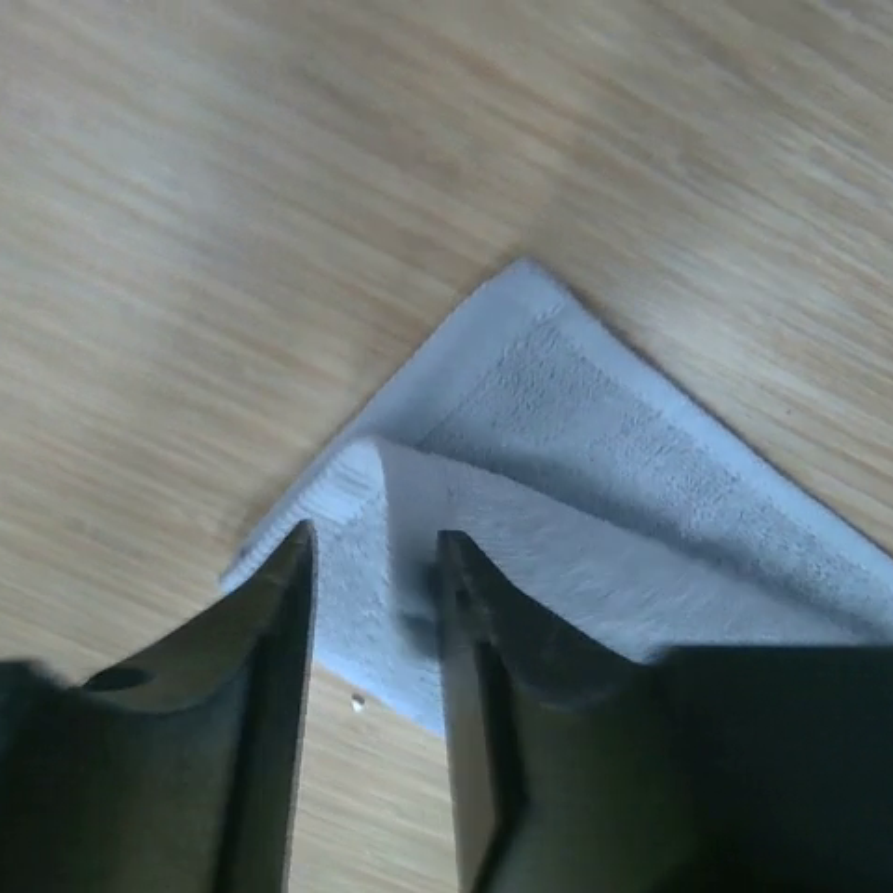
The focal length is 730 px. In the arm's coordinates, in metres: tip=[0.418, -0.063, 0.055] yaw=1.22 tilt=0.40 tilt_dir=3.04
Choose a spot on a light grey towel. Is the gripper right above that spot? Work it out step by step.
Light grey towel: pixel (527, 436)
Spot straight below the gripper: (396, 463)
Error right in the image ~ 0.031 m
Error up in the image ~ 0.007 m
Image right, in the arm's axes = (cos(yaw), sin(yaw)) = (cos(1.22), sin(1.22)) = (0.344, 0.939)
Image up, in the arm's axes = (-sin(yaw), cos(yaw)) = (-0.939, 0.344)
Move = error right * image right + error up * image up = 0.031 * (0.344, 0.939) + 0.007 * (-0.939, 0.344) = (0.004, 0.032) m
New position = tip + move = (0.418, -0.063) + (0.004, 0.032) = (0.422, -0.031) m
Distance to move = sqrt(0.004**2 + 0.032**2) = 0.032 m
Lined up (within 0.02 m)? 0.032 >= 0.02, so no
